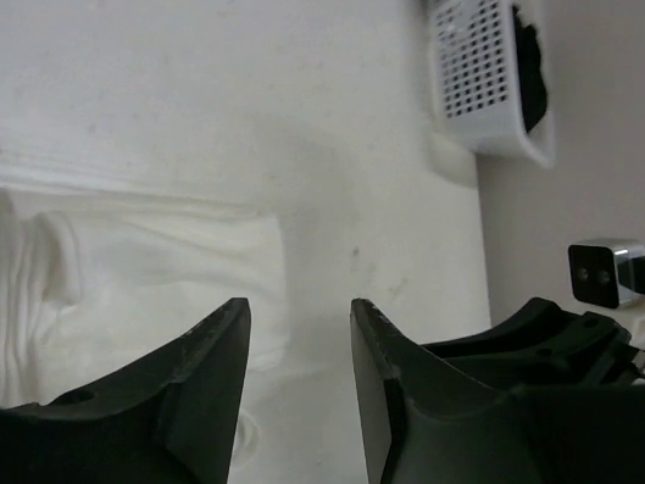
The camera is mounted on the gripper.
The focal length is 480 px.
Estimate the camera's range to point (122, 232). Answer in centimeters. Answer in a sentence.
From the lens, point (122, 232) is about 23.4 centimeters away.
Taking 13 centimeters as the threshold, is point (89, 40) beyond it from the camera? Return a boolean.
True
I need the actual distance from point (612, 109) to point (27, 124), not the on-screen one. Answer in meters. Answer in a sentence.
Taking depth into account, point (612, 109) and point (27, 124) are 0.736 meters apart.
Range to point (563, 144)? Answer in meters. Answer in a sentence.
Relative to the camera, point (563, 144) sits at a depth of 0.719 meters.
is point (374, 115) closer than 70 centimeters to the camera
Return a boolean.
True
